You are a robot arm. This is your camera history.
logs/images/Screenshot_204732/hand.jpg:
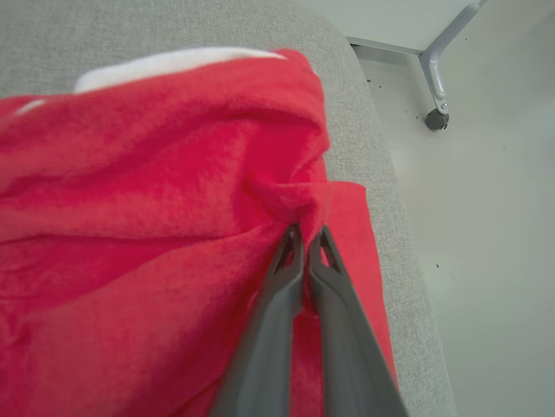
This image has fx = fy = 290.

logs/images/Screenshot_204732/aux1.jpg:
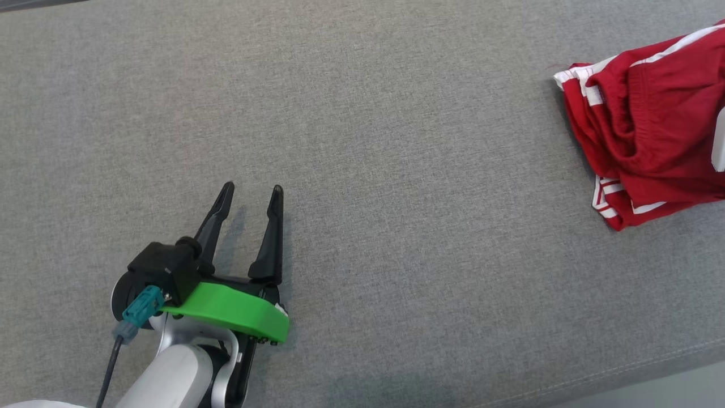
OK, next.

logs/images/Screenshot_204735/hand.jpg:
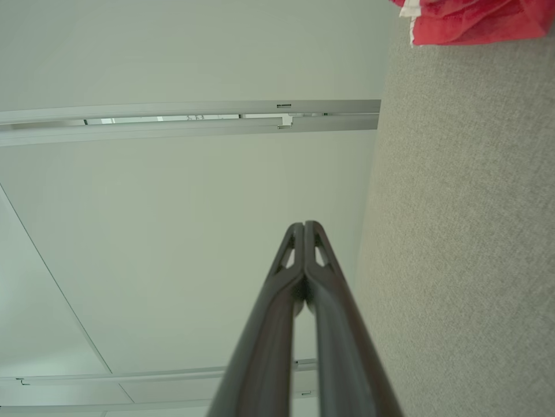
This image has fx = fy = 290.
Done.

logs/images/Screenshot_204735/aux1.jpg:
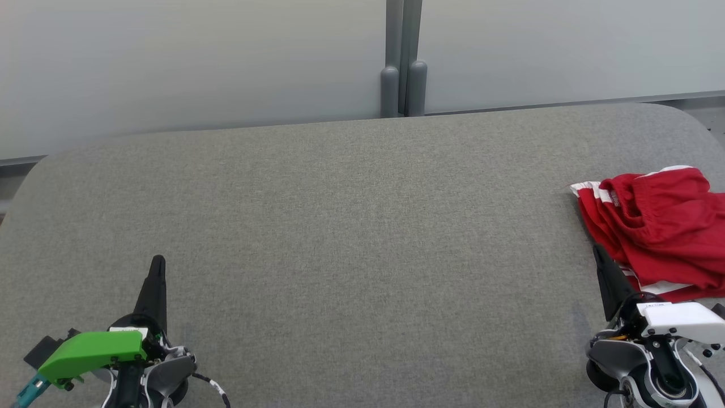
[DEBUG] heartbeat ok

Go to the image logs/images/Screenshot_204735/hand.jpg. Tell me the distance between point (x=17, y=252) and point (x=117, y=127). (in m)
About 0.509 meters.
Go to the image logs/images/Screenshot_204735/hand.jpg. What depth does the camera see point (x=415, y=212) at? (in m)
Depth: 0.278 meters.
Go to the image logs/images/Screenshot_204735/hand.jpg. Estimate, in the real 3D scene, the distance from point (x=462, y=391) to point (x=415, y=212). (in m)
About 0.155 meters.
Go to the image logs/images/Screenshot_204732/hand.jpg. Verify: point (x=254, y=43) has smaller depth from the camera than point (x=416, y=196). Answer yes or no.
Yes
